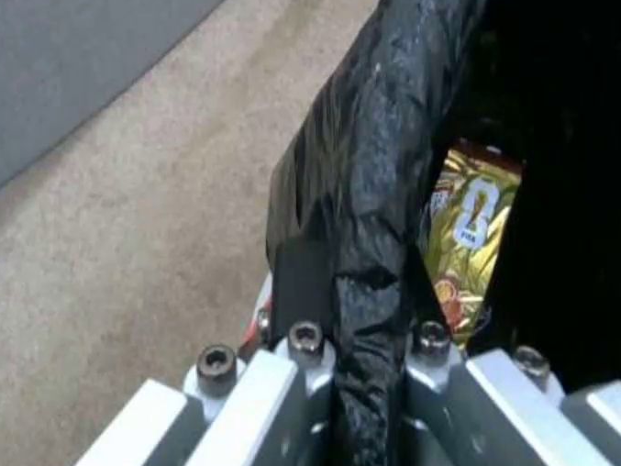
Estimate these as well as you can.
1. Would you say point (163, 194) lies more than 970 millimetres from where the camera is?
no
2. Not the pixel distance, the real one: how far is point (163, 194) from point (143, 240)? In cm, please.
5.3 centimetres
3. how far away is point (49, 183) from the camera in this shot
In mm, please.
500 millimetres
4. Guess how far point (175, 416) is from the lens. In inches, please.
3.0 inches
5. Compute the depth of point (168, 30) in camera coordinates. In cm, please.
59.4 centimetres
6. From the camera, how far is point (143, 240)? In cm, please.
48.3 centimetres
